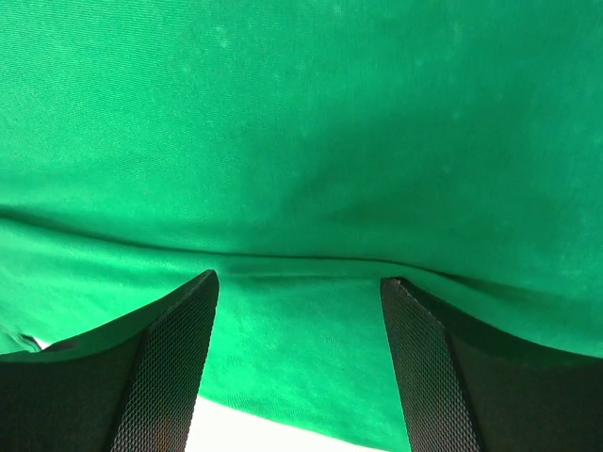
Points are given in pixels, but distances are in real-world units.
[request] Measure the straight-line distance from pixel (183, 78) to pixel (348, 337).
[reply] 5.2 inches
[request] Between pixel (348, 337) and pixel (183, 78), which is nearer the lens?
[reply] pixel (183, 78)
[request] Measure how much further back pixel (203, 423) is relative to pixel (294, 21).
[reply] 6.6 inches
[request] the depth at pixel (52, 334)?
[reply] 11.5 inches
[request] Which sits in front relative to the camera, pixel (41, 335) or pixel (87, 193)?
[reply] pixel (87, 193)
